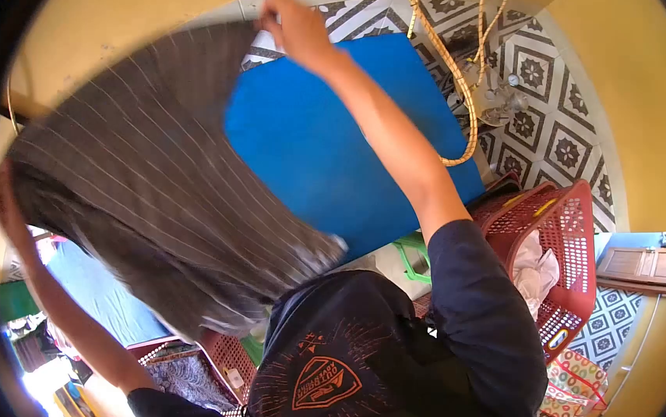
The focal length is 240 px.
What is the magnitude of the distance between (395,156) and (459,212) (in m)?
0.113

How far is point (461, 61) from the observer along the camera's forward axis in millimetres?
1007

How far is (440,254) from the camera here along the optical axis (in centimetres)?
23.8

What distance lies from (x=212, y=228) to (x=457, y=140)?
748mm

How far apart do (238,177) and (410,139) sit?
310mm

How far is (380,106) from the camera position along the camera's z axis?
27.5 centimetres

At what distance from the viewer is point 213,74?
0.278 meters

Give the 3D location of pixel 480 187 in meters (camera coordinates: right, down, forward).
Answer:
(0.502, -0.071, 0.710)

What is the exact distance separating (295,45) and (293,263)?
0.471m

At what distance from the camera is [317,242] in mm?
586

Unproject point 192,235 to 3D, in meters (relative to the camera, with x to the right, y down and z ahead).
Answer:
(-0.235, 0.045, 0.350)

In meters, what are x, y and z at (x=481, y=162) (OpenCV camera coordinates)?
(1.080, -0.340, 1.494)

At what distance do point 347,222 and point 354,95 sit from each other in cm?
35.7

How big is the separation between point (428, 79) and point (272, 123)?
0.597 m

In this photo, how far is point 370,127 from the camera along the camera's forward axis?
30.0cm

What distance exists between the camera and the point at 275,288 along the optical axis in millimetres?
578

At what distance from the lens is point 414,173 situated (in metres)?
0.298

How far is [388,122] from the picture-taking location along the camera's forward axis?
28.2cm
